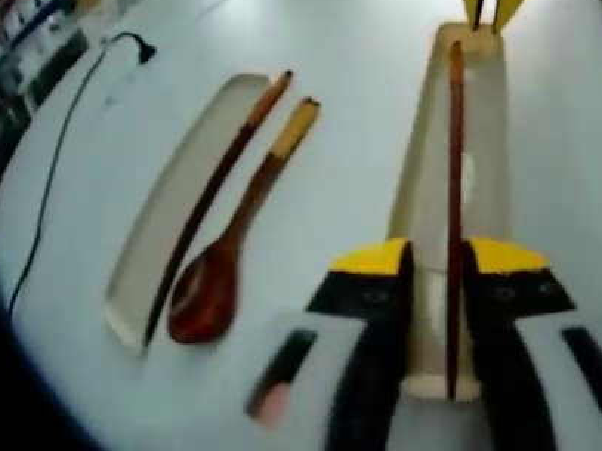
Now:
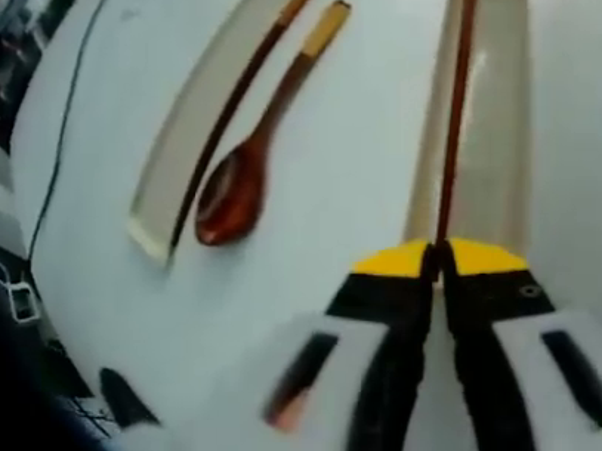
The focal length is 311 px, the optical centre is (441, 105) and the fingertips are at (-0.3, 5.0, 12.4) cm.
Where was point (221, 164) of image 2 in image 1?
[193, 263]
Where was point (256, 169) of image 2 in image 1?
[228, 270]
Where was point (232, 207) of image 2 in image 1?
[204, 308]
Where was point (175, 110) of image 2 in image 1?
[149, 205]
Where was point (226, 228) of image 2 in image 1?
[198, 329]
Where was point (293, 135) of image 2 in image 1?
[263, 235]
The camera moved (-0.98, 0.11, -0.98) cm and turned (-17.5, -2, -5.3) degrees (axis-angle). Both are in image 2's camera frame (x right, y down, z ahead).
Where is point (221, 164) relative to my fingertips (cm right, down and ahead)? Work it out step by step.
In image 1: (193, 263)
Lens distortion: too large to triangulate
Depth ≈ 14.2 cm
Right of the camera ≈ -12.5 cm
Down from the camera ≈ 3.4 cm
Offset = (right, down, depth) - fingertips = (-12.5, 3.4, 14.2) - (-0.3, 5.0, 12.4) = (-12.2, -1.6, 1.8) cm
Between the fingers? no
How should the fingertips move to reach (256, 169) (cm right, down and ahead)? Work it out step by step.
In image 1: (228, 270)
Lens distortion: too large to triangulate
Depth ≈ 14.9 cm
Right of the camera ≈ -10.3 cm
Down from the camera ≈ 3.6 cm
Offset = (right, down, depth) - fingertips = (-10.3, 3.6, 14.9) - (-0.3, 5.0, 12.4) = (-10.0, -1.4, 2.5) cm
Between the fingers? no
